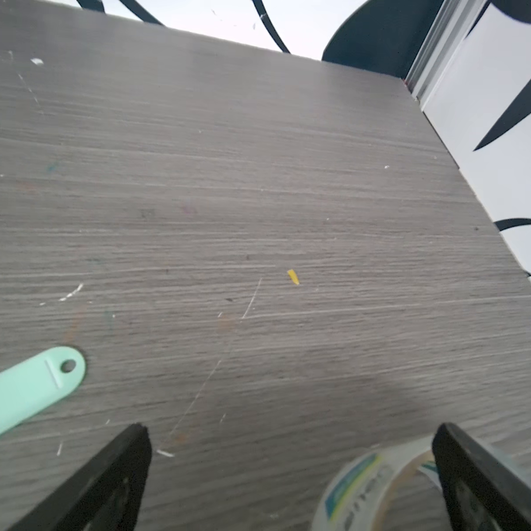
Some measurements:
Between the pale green oval tag at (10, 399) and the translucent tape roll at (375, 478), which sits closer to the tool tip?
1: the translucent tape roll
2: the pale green oval tag
1
